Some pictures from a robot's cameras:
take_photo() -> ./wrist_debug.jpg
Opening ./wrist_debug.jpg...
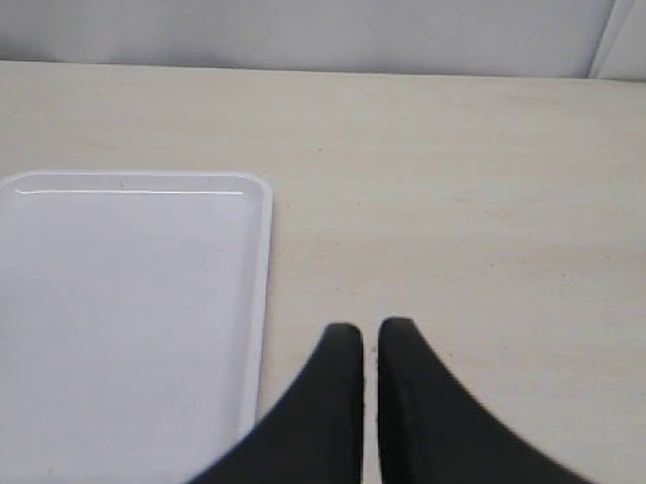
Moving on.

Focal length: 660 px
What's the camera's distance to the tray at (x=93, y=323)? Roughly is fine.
39 cm

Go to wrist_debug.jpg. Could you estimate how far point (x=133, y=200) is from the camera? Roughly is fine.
50 cm

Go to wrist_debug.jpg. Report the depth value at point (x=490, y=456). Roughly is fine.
7 cm

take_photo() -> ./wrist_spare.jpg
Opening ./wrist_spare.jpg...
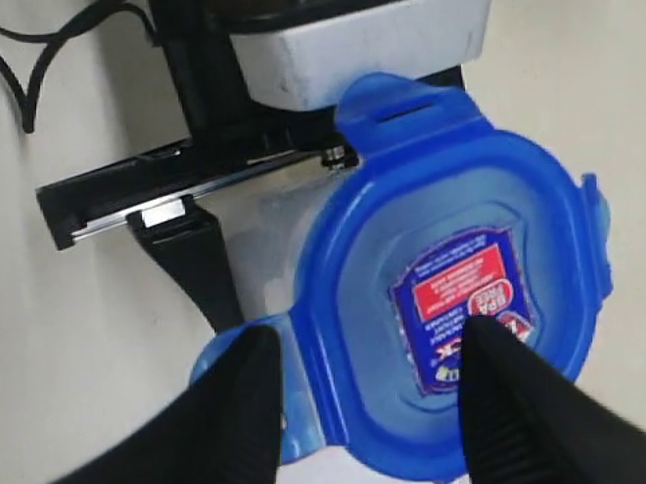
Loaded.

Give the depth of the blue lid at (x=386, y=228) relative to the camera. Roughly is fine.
16 cm

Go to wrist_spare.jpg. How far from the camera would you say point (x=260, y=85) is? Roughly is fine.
18 cm

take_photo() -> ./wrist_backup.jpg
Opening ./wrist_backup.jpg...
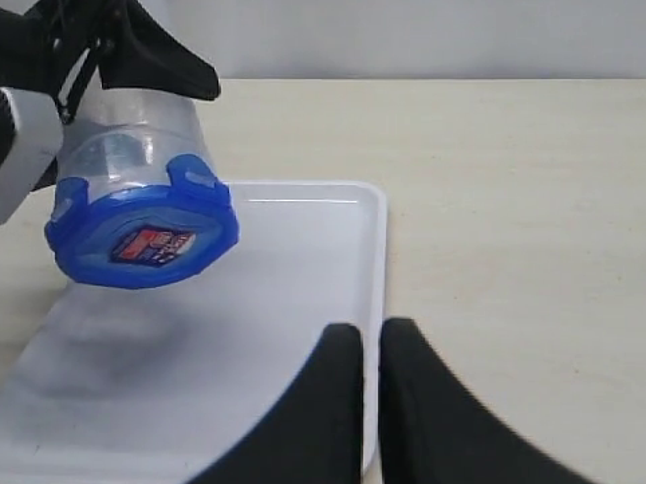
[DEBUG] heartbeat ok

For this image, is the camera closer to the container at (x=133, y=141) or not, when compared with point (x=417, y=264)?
yes

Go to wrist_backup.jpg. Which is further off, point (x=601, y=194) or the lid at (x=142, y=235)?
point (x=601, y=194)

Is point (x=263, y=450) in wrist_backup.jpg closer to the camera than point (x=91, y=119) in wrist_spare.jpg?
yes

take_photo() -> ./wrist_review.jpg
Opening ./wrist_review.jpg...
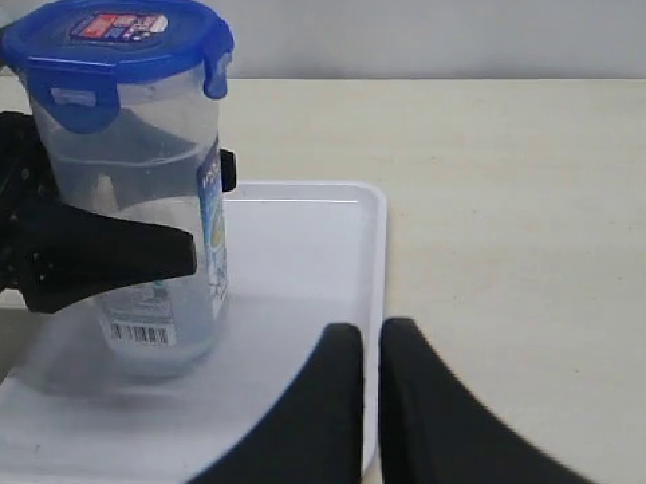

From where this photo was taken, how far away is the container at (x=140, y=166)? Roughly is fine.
28 cm

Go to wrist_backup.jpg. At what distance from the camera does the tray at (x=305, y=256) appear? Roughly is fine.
46 cm

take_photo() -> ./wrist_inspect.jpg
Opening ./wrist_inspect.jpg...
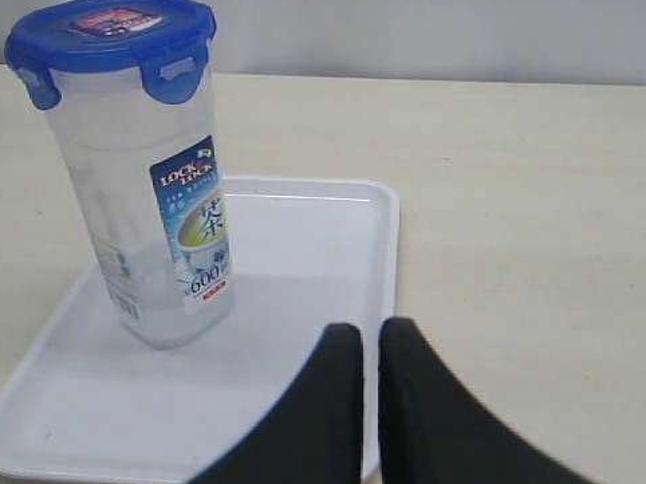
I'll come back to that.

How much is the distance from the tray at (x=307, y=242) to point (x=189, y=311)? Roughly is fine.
12 cm

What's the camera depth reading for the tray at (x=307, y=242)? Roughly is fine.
47 cm

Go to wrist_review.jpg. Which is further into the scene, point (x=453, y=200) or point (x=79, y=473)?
point (x=453, y=200)

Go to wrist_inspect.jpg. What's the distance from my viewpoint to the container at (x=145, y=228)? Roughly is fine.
32 cm

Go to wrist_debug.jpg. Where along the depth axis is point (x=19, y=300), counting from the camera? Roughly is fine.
41 cm

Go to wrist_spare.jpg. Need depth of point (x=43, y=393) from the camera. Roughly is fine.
30 cm

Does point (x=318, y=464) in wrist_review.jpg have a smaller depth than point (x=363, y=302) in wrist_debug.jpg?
yes

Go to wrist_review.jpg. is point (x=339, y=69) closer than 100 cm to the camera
yes

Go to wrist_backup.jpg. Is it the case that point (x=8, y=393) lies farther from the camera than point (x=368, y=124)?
no

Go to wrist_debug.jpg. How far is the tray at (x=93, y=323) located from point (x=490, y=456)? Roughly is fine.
36 cm

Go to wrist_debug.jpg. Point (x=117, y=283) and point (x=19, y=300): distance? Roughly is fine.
6 cm

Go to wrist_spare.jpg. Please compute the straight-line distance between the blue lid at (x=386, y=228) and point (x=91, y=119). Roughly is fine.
20 cm

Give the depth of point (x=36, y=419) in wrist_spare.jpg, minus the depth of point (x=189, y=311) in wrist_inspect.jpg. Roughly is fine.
-8 cm

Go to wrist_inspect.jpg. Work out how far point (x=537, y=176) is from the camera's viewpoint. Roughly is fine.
53 cm

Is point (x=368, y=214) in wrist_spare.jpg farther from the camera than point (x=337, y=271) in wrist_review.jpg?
no

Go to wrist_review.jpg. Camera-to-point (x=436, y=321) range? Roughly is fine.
40 cm

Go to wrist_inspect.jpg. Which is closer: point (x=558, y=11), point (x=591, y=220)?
point (x=591, y=220)

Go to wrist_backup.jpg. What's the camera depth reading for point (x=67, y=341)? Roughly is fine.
40 cm

